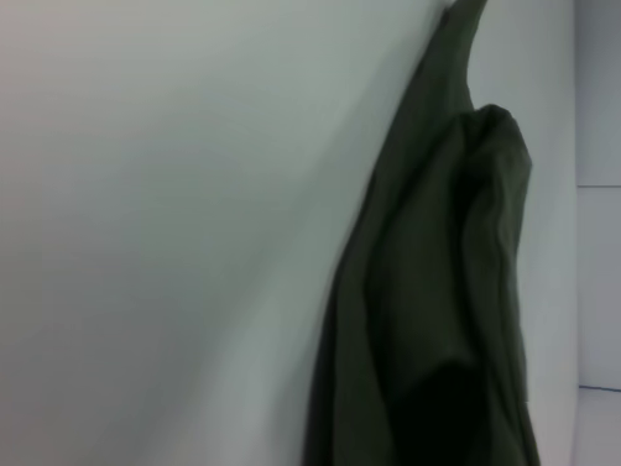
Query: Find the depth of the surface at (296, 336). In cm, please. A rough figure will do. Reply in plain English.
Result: Roughly 18 centimetres from the viewpoint.
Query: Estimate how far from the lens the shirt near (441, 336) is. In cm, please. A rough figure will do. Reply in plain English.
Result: Around 20 centimetres.
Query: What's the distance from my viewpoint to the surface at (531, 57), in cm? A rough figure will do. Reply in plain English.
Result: 56 centimetres, roughly.
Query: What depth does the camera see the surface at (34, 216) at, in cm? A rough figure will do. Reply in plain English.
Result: It's roughly 10 centimetres from the lens.
